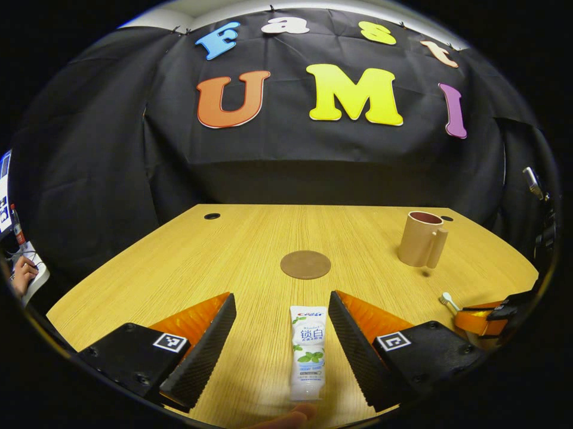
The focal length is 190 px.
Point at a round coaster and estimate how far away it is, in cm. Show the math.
Position in the image: (304, 264)
Edges: (280, 265), (330, 265)
Size in pixels = 330 - 280 = 50 px
Physical size ≈ 8.4 cm
Depth = focal length * physical size / size in pixels = 190 * 8.4 / 50 = 31.9 cm
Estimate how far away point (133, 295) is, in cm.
20.5
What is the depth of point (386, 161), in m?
0.552
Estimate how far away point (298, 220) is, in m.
0.501
